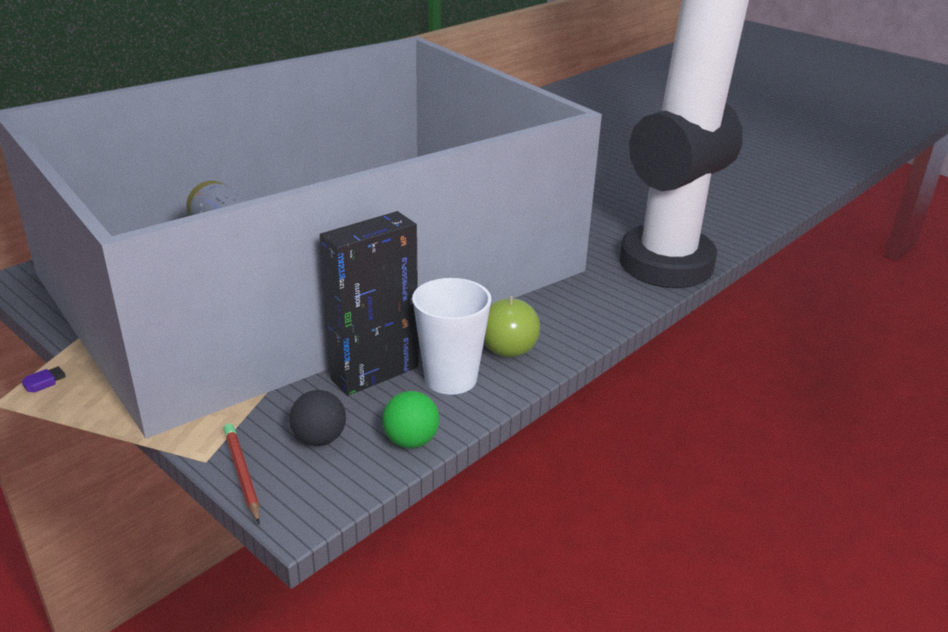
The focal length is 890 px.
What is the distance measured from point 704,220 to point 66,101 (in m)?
0.888

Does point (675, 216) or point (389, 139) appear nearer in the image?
point (675, 216)

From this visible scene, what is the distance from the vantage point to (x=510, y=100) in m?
1.203

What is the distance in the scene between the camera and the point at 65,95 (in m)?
3.882

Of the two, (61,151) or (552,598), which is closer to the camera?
(61,151)

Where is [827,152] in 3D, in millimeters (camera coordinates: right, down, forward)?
(628, -290, 1587)

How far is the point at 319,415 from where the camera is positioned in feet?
2.832

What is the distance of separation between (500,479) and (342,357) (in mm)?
1297

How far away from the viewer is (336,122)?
4.335ft

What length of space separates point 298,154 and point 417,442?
599 mm

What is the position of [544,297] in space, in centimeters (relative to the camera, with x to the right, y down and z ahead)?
(9.1, -2.3, 114.7)

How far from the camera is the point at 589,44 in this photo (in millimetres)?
2176

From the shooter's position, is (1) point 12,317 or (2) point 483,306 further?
(1) point 12,317

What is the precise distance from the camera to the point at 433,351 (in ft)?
3.084

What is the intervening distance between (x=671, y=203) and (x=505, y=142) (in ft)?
0.834

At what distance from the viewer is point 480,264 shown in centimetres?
107.9

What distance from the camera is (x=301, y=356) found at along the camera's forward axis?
0.973 meters
